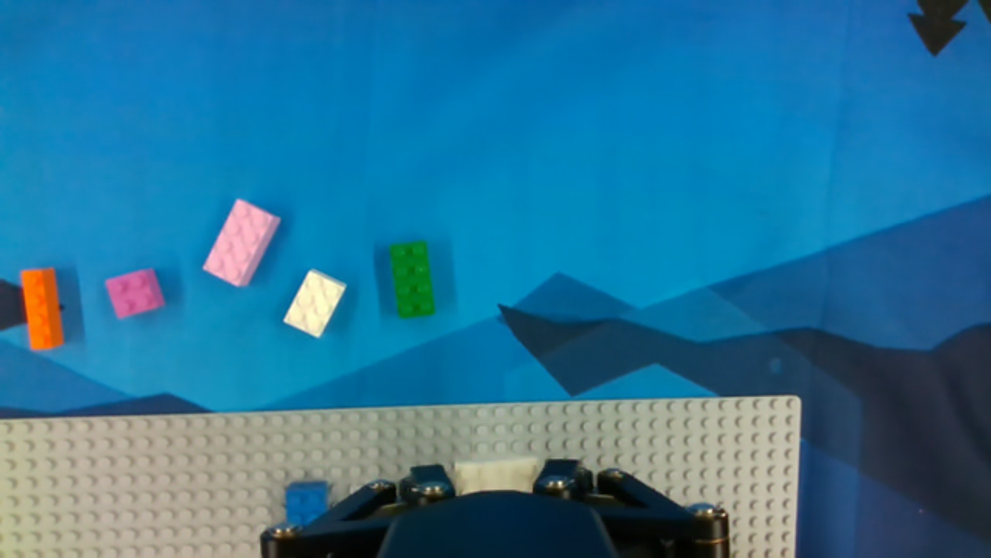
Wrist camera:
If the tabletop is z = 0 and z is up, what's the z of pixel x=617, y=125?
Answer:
0.000 m.
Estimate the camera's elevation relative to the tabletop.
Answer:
0.306 m.
